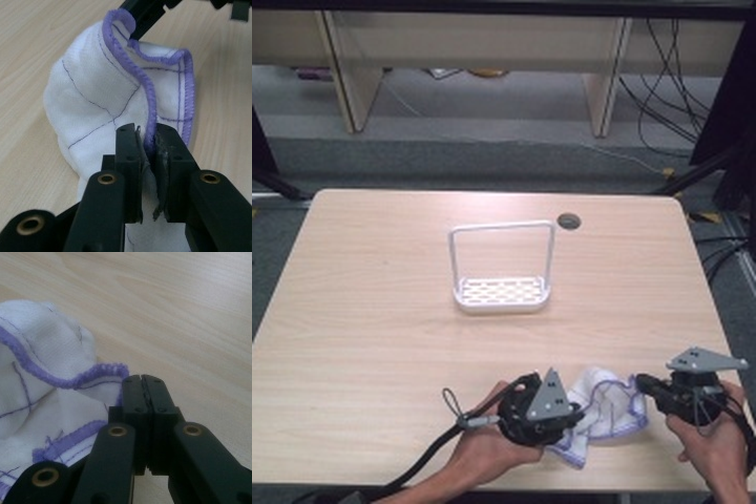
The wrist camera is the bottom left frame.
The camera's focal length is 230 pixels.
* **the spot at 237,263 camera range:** 228 mm
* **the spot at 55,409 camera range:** 141 mm
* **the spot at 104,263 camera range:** 232 mm
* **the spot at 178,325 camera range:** 190 mm
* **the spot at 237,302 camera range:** 201 mm
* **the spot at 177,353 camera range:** 176 mm
